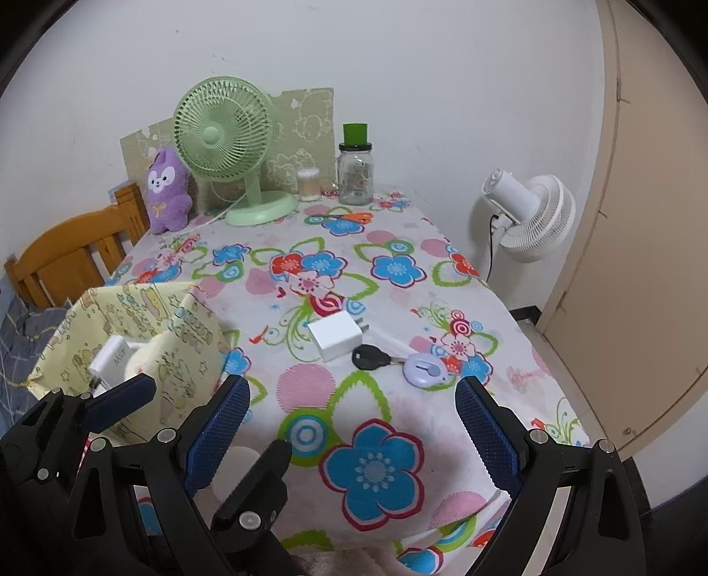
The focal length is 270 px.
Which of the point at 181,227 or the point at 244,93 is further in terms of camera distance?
the point at 181,227

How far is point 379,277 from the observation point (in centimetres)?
38.0

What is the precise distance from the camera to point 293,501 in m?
0.17

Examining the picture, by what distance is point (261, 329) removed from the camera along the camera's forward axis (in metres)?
0.31

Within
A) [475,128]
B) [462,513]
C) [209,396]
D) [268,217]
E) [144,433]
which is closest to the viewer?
[144,433]

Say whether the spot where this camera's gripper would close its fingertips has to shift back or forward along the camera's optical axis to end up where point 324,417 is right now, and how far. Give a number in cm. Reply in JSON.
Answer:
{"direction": "forward", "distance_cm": 9.8}

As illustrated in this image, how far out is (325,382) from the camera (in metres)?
0.26

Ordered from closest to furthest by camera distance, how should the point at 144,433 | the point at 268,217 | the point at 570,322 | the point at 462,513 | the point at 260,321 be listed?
the point at 144,433
the point at 462,513
the point at 260,321
the point at 268,217
the point at 570,322

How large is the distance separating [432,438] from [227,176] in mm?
538

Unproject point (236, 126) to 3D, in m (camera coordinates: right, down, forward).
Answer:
(-0.197, -0.303, 0.365)

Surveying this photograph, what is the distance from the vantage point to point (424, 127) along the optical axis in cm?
60.4

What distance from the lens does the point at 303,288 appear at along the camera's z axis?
0.36m

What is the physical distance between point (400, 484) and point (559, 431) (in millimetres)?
168

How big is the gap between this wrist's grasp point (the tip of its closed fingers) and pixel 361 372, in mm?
137

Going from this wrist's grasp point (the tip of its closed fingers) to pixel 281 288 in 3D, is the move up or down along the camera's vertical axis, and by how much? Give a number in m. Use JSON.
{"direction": "up", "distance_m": 0.058}

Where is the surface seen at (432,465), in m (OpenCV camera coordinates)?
(0.066, 0.132, 0.188)

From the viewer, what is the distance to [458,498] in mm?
163

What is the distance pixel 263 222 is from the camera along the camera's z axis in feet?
1.75

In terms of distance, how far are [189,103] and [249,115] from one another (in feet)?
0.43

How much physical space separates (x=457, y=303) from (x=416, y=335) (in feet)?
0.28

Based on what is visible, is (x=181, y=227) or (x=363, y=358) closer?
(x=363, y=358)

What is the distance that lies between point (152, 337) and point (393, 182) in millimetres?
679

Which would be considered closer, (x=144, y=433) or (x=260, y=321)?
(x=144, y=433)

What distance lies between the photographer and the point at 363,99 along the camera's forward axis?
1.766 feet

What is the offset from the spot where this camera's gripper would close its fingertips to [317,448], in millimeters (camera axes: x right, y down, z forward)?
(-29, 84, 75)

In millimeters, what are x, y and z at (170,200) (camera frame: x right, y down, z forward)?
(-431, -245, 509)

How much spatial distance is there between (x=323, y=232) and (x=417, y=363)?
0.32 metres
